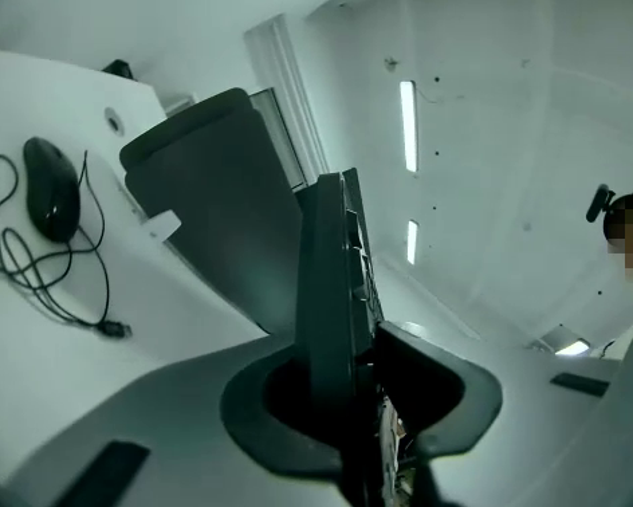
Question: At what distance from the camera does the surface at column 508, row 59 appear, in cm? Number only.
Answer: 85.3

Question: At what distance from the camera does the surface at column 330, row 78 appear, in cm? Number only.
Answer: 235.1

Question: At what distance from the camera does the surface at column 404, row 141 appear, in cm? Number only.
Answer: 280.0

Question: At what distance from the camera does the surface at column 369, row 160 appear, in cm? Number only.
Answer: 346.0

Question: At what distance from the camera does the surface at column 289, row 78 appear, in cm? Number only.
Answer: 210.6

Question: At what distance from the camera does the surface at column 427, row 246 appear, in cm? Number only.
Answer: 409.3

